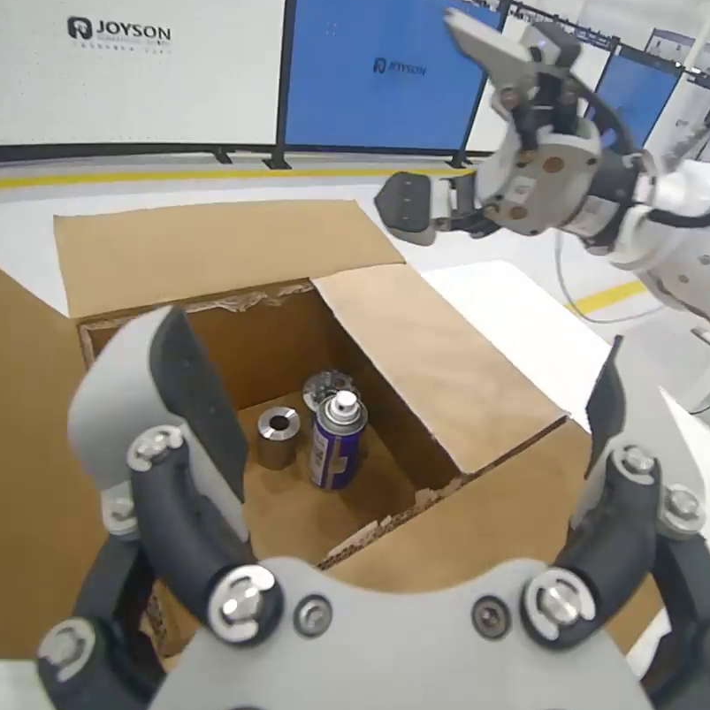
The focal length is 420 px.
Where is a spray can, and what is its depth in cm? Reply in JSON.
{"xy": [339, 421], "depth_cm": 35.1}
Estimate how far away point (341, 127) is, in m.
2.619
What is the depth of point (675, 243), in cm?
26.1
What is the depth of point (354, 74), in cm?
245.6
